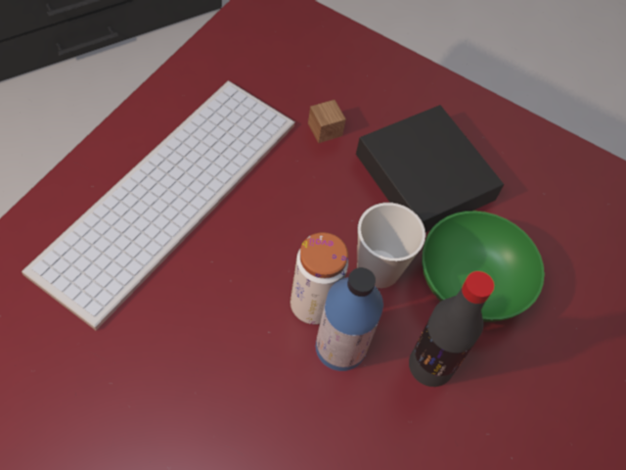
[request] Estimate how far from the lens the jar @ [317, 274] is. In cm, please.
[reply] 91.2
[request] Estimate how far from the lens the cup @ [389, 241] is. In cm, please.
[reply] 107.3
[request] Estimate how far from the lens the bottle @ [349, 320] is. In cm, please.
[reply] 88.1
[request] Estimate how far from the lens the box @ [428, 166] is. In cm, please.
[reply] 112.7
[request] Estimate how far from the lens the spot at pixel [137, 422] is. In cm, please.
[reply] 94.0
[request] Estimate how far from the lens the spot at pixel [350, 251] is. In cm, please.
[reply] 109.3
